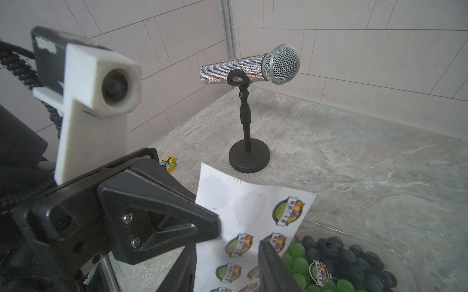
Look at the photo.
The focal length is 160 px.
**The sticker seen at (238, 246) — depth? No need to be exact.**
~11 cm

